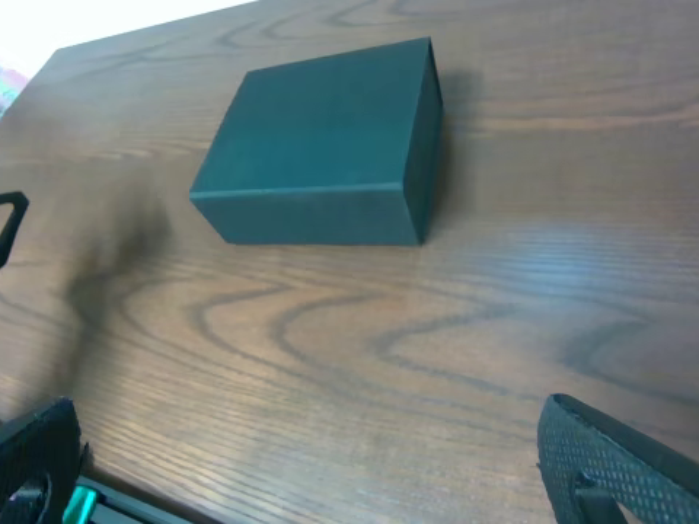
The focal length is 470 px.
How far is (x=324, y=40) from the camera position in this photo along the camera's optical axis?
0.647 metres

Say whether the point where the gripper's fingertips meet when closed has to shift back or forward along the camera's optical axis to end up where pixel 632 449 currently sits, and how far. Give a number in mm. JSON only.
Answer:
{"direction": "back", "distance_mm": 20}

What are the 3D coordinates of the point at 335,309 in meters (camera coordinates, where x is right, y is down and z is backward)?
(-0.013, 0.042, -0.417)

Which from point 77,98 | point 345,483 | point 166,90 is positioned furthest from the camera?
point 77,98

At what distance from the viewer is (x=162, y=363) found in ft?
1.456

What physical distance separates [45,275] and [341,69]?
451 mm

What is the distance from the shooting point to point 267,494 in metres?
0.351

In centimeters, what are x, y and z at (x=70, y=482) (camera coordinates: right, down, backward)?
(-5.6, 4.5, -9.0)

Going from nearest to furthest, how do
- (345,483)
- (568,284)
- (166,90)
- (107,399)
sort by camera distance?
(345,483) → (568,284) → (107,399) → (166,90)

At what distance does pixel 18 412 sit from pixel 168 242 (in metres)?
0.241

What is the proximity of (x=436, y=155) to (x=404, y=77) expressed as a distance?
80 millimetres

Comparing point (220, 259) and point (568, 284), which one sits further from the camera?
point (220, 259)

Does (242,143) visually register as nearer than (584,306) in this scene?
No

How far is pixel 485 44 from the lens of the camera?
1.766ft

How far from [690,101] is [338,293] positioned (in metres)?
0.335

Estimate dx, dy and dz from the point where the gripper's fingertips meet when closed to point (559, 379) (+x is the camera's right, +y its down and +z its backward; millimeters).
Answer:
(152, 45, -241)

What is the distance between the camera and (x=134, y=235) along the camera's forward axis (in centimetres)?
55.7

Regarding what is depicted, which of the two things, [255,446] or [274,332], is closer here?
[255,446]

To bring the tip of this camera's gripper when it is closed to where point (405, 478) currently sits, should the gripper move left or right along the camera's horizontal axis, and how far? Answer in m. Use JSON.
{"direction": "right", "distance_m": 0.048}

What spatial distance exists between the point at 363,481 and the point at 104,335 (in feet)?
1.059

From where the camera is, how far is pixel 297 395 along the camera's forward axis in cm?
38.6

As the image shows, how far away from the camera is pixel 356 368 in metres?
0.383

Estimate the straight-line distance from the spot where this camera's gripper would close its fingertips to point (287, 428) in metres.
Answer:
0.299

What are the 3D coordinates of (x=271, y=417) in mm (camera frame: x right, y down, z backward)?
(-64, 127, -382)

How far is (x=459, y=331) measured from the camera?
0.374 metres

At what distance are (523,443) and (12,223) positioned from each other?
1.467 feet

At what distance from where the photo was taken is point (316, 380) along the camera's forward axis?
38.8 centimetres
